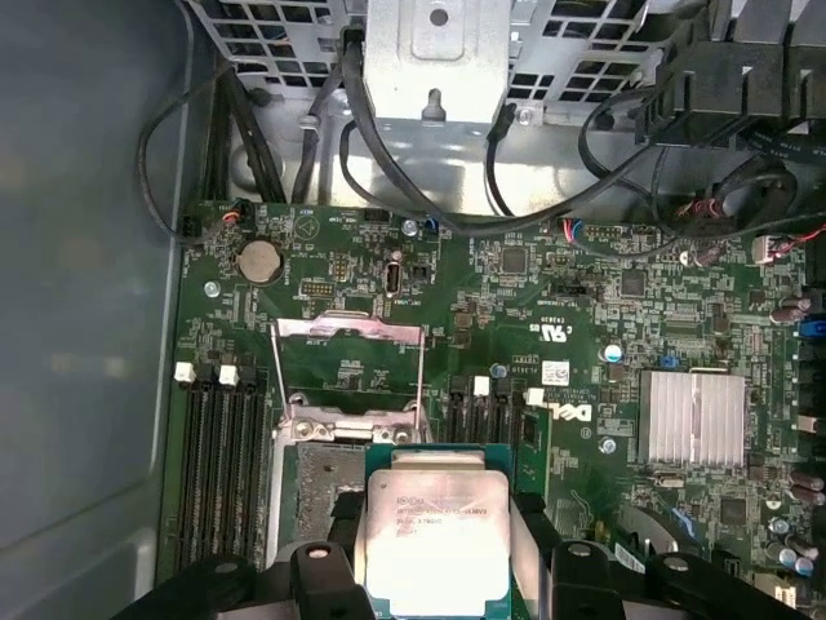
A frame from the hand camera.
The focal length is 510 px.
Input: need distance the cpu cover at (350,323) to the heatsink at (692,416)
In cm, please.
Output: Approx. 16.3 centimetres
